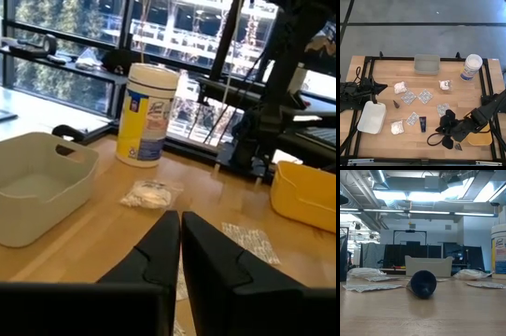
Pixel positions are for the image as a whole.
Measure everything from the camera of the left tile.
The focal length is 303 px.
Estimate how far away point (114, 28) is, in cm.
329.0
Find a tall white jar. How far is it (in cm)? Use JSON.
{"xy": [146, 113], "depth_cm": 62.4}
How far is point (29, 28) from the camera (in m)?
3.48
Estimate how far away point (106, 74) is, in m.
2.08
